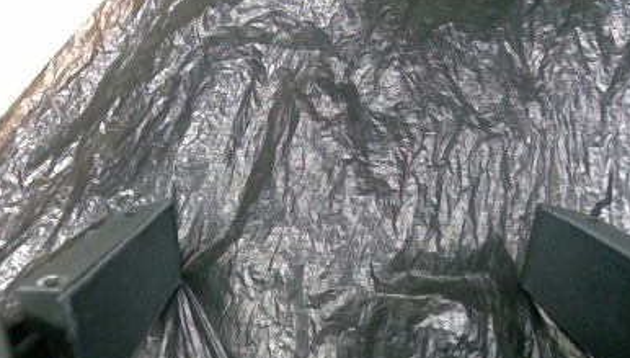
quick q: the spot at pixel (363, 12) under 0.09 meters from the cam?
nope
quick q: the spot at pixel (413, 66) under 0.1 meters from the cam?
nope
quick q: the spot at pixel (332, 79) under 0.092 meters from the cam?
nope
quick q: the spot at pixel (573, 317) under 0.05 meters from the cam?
nope
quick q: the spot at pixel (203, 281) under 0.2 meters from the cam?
yep
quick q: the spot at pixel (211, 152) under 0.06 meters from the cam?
nope
